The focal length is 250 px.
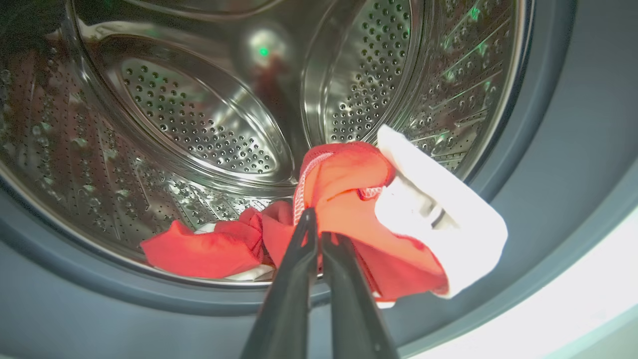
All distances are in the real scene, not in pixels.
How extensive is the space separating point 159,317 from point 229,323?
56 mm

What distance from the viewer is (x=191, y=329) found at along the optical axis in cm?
20.1

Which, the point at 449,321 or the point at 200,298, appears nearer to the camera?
the point at 449,321

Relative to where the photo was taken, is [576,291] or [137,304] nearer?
[576,291]

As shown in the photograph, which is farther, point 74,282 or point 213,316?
point 213,316

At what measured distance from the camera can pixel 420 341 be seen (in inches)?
6.52

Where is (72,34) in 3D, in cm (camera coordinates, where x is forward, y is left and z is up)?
(25.1, 26.6, 15.2)

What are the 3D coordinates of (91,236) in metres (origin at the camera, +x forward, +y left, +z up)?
(0.203, 0.193, -0.054)

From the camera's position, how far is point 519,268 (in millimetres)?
123

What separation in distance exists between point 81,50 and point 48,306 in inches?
10.74

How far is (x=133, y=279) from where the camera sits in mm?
202

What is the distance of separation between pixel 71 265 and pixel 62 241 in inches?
0.82

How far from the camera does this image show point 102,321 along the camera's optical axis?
0.166m

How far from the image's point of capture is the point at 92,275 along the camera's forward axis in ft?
0.588

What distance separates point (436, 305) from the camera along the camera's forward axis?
164 mm

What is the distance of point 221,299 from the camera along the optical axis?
8.85 inches

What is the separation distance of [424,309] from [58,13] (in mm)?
431
